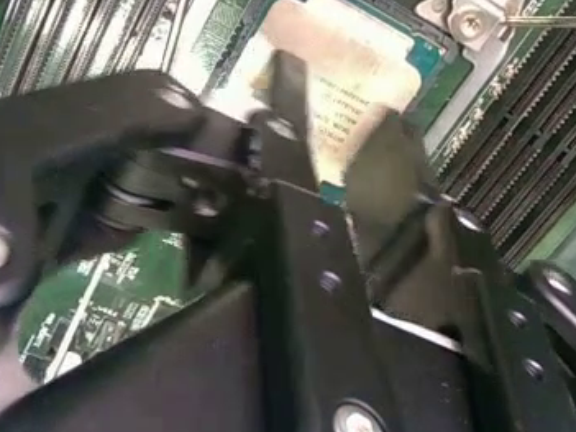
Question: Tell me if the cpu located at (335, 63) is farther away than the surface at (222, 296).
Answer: Yes

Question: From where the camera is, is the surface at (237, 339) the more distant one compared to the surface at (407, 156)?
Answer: No

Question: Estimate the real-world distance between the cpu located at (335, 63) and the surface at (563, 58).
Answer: 5.9 centimeters

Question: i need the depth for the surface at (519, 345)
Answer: 9.0 centimeters

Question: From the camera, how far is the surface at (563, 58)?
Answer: 16.3 centimeters

